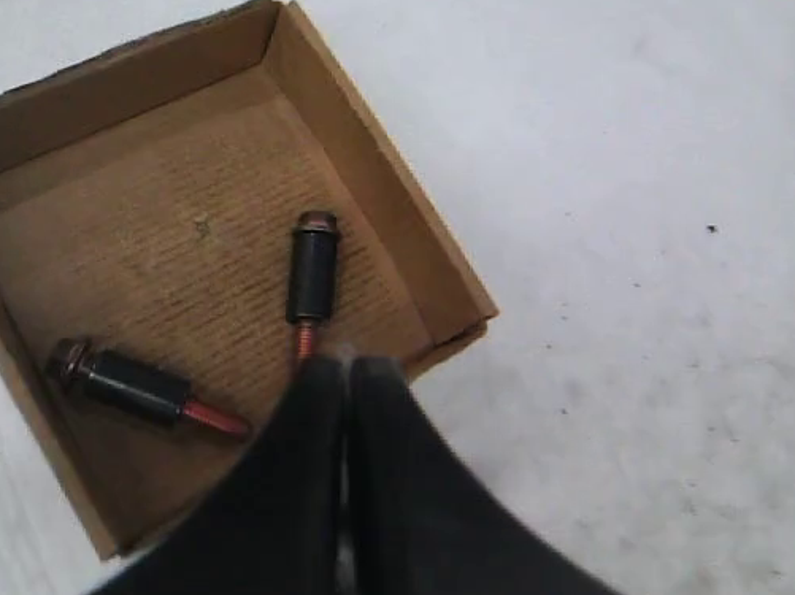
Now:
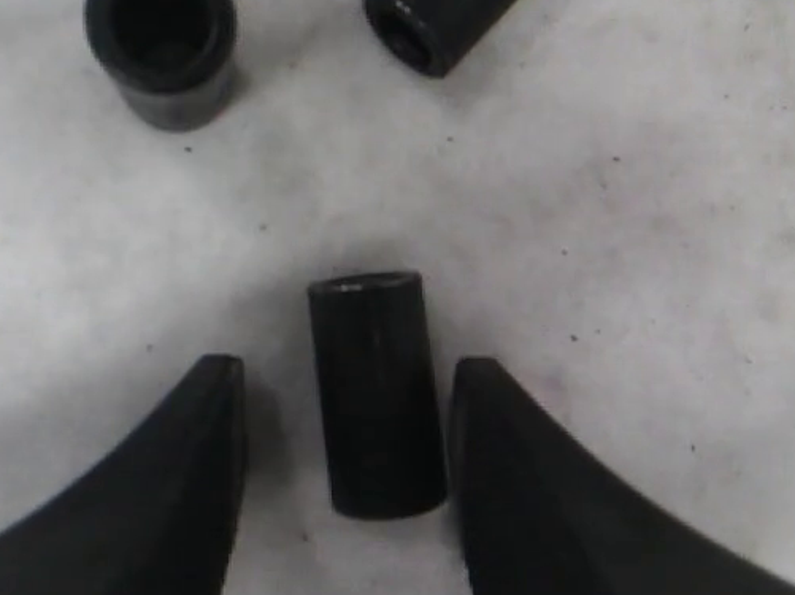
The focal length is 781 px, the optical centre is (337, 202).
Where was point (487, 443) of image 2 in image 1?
on the gripper
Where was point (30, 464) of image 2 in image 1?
out of view
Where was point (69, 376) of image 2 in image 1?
out of view
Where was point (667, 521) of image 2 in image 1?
on the gripper
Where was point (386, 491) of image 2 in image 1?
out of view
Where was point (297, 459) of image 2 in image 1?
out of view
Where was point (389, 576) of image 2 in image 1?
out of view
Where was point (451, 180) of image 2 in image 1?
out of view
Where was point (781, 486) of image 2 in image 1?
out of view
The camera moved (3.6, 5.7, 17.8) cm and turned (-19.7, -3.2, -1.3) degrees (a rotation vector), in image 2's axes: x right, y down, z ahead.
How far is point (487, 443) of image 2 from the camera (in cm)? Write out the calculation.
Same point in image 1: it moves with the camera, so can't triangulate
Depth ≈ 9.6 cm
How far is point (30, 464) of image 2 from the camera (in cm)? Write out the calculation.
Same point in image 1: out of view, so can't triangulate
Depth ≈ 11.9 cm
